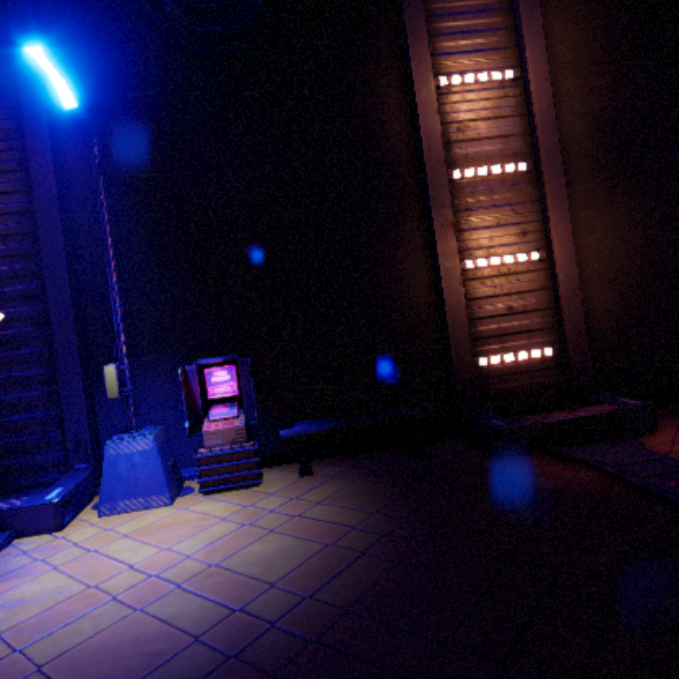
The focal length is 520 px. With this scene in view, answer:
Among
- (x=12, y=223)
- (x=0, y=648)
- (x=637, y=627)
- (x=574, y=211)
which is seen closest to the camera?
(x=637, y=627)

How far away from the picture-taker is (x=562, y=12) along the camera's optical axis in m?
9.61

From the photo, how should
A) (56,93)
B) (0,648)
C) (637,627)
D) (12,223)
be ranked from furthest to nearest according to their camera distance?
1. (12,223)
2. (56,93)
3. (0,648)
4. (637,627)

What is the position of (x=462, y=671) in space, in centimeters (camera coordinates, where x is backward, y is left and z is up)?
(-370, -81, -220)

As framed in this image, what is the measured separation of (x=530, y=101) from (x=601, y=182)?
2091 millimetres

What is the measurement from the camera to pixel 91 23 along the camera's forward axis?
8.48 metres

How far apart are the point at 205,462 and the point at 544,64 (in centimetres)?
894

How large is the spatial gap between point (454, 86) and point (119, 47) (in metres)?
5.98

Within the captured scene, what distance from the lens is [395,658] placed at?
3890mm

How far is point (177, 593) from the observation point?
5117 millimetres

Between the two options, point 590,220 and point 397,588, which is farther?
point 590,220

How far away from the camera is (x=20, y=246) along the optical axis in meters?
8.36

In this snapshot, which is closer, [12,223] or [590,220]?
[12,223]

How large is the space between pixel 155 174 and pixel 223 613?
7031 mm

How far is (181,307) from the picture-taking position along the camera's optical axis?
29.4 feet

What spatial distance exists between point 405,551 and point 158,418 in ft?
17.3

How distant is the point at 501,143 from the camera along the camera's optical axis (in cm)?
939

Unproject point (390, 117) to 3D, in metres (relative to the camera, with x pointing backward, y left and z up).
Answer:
(-9.28, -0.92, 4.07)

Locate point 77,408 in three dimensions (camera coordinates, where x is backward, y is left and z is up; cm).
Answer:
(-841, 432, -111)

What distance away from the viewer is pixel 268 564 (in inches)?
216

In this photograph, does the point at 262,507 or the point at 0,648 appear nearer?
the point at 0,648

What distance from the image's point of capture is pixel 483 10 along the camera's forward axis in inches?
364

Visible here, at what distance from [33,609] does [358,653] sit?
3345 millimetres
